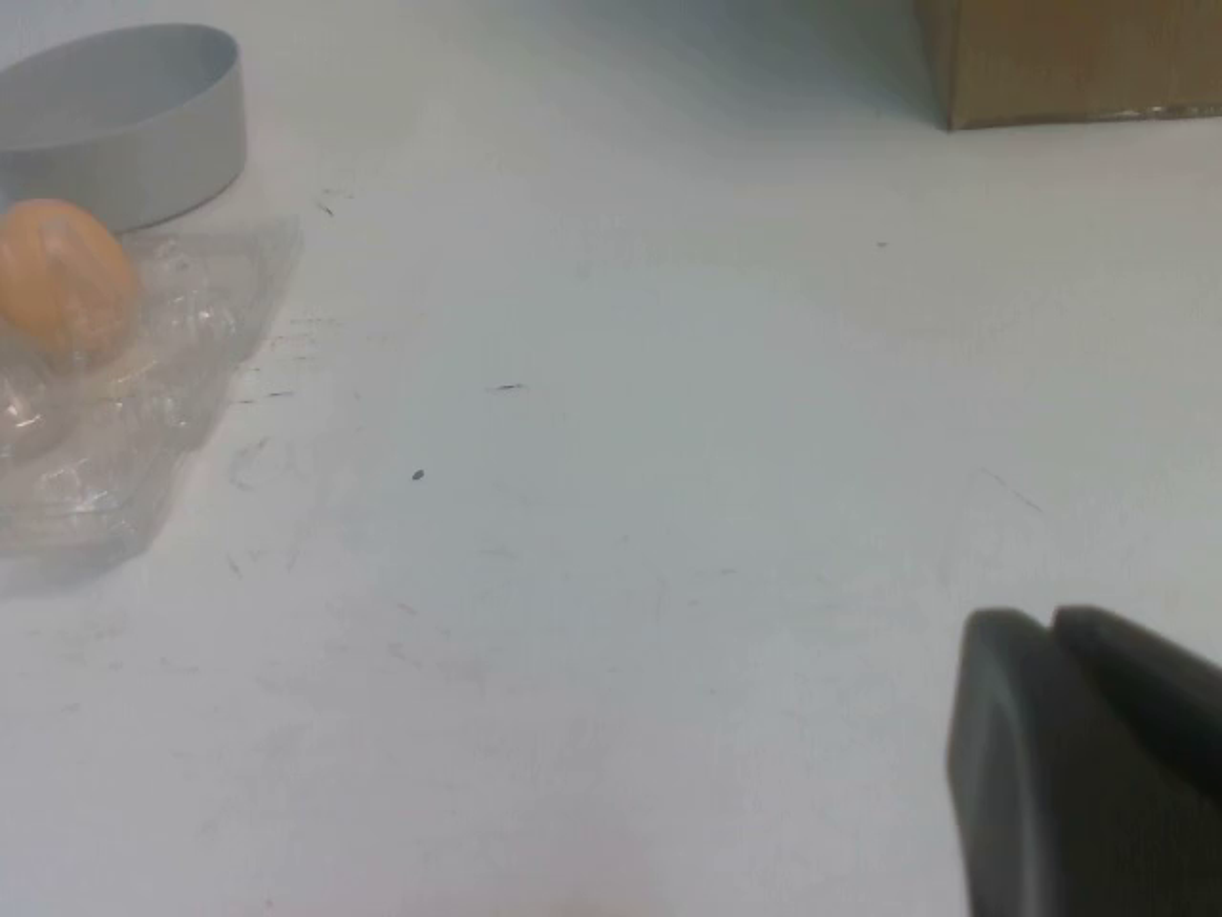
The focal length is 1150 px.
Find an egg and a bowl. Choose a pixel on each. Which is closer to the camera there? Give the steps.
Egg: pixel (69, 287), depth: about 39.4 cm
Bowl: pixel (90, 109), depth: about 55.2 cm
Depths: 39.4 < 55.2
Answer: egg
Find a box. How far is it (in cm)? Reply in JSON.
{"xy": [1016, 62], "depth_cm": 44.3}
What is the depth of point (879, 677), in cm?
27.1
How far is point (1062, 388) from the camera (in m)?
0.338
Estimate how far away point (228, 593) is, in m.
0.324
